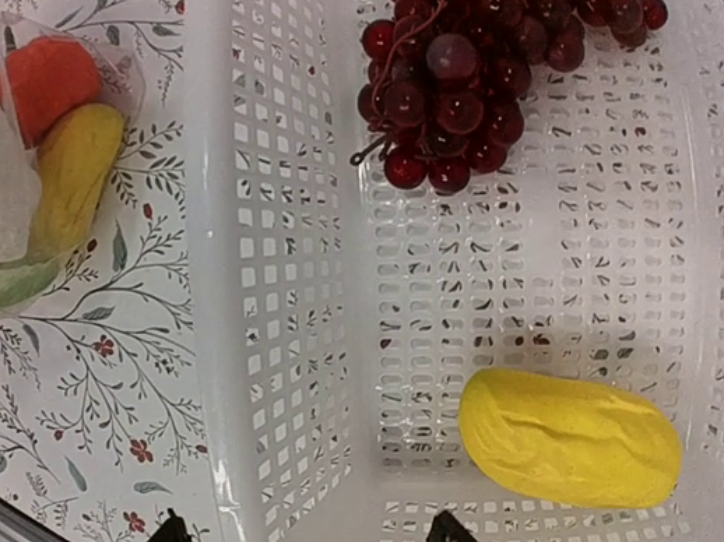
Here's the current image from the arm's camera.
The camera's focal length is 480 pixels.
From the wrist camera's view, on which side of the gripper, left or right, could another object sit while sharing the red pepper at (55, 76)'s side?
Left

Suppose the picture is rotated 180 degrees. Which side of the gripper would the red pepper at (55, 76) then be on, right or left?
Right

